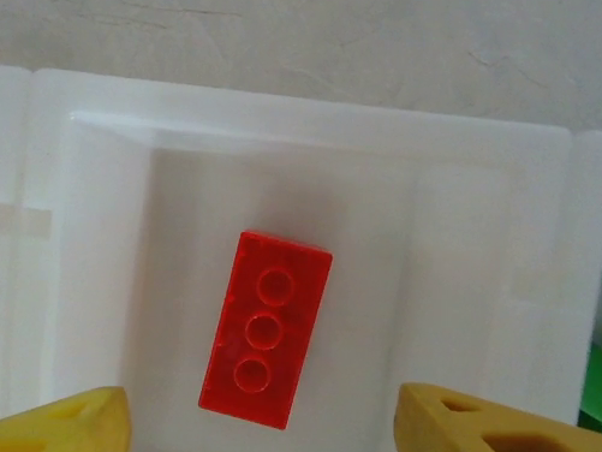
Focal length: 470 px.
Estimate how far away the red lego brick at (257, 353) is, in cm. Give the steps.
Real span ≈ 6.5 cm
Edge pixels: (241, 417), (288, 240)
Span in pixels = √((288 − 241)² + (417 − 240)²) = 183 px
Depth = focal length × real span ÷ span in pixels = 470 × 6.5 ÷ 183 = 16.7 cm
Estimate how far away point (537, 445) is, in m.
0.070
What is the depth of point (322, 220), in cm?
18.0
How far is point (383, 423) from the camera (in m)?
0.184
